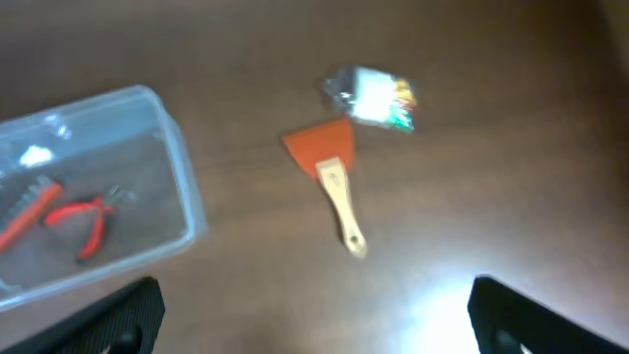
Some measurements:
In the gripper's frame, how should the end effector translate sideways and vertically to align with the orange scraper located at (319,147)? Shift 0.9 centimetres to the right and 7.8 centimetres down.
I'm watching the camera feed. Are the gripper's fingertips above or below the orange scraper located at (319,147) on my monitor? The gripper's fingertips appear below the orange scraper located at (319,147) in the 2D image.
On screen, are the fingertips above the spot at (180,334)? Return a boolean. True.
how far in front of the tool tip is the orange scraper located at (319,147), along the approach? 35.3 centimetres or so.
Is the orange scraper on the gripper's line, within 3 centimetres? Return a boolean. False
